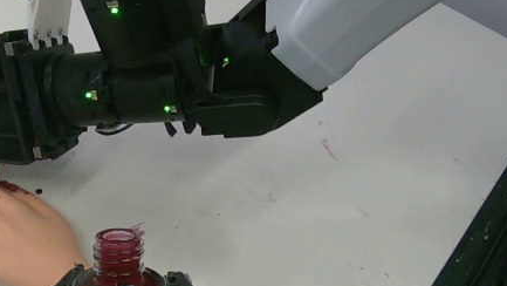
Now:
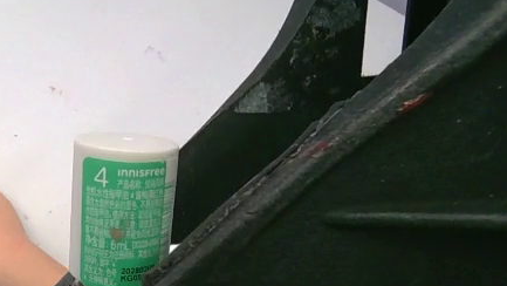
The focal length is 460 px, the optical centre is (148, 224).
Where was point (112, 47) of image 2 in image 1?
hidden
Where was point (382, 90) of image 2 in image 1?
moved
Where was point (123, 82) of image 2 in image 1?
hidden
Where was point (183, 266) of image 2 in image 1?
moved
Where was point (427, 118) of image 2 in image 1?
out of view
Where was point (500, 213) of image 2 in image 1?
out of view
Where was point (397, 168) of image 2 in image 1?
out of view
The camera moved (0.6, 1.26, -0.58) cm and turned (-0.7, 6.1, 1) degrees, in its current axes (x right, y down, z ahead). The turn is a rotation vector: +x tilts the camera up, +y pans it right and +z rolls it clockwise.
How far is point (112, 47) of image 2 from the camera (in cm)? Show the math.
Match in image 1: hidden, so can't triangulate
Estimated depth ~ 54.0 cm
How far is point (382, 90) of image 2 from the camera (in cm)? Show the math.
Match in image 1: it moved, so can't triangulate
Estimated depth ~ 7.3 cm
